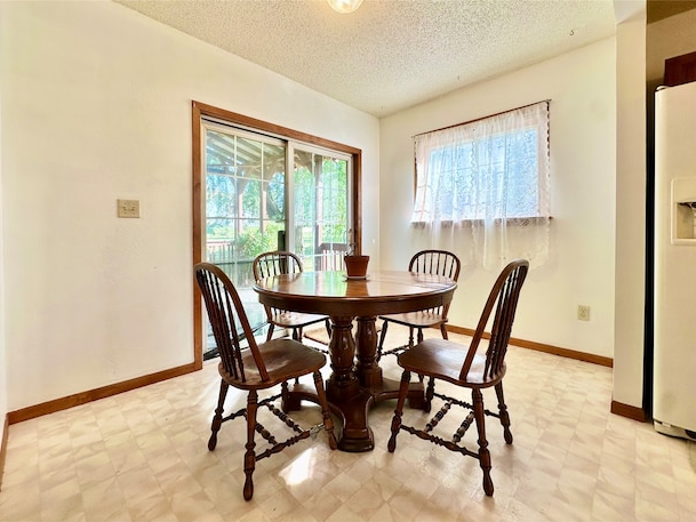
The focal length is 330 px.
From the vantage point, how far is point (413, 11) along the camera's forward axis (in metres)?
2.12

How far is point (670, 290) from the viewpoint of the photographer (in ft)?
5.22

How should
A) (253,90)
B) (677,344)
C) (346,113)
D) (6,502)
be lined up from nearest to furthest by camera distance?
(6,502)
(677,344)
(253,90)
(346,113)

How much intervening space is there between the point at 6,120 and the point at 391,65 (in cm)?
255

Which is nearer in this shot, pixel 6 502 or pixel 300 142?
pixel 6 502

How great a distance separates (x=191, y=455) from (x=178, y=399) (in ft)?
2.03

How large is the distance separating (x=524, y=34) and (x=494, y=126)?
0.71 m

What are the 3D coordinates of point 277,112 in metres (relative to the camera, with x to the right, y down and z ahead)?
(-0.63, -1.32, 2.92)

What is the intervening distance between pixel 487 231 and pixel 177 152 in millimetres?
2624

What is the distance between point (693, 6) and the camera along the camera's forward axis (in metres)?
1.84

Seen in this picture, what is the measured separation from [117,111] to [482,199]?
289 cm

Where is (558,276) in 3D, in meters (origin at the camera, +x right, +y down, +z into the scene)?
(1.73, 0.13, 2.76)

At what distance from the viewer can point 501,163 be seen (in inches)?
116

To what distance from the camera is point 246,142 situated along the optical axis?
9.26 ft

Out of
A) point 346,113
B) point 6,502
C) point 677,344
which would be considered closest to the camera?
point 6,502

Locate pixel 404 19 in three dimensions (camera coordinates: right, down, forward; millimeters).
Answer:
(368, -1594, 2196)

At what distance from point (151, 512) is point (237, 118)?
2.51 m

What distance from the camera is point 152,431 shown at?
5.35ft

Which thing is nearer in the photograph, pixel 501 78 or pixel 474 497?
pixel 474 497

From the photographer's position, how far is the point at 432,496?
1.22 meters

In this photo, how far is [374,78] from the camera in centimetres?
299

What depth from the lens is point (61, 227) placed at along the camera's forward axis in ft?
6.00

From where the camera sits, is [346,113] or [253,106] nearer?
[253,106]
